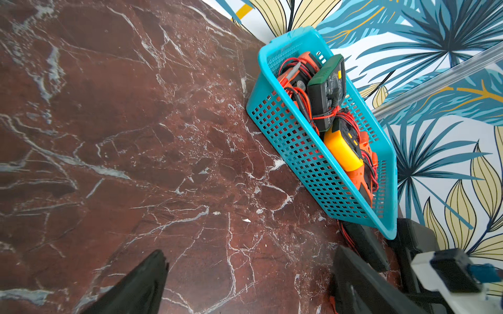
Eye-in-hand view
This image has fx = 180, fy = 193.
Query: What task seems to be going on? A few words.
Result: Possibly sorting meters and cables
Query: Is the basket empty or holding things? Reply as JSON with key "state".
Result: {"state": "holding things"}
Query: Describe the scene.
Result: A reddish-brown marbled surface with pale veins fills most of the view. Near the top right, a blue perforated plastic basket holds meter-like devices and red cables, in front of a backdrop with a blue and yellow leaf pattern. Dark gripper fingers show at the bottom edge, and some dark and white items sit at the lower right.
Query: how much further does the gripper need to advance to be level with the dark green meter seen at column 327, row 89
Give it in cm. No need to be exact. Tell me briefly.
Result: Looks like 22 cm.
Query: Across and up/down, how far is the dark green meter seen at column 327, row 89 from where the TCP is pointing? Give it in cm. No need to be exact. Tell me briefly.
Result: Roughly 12 cm right and 5 cm up.
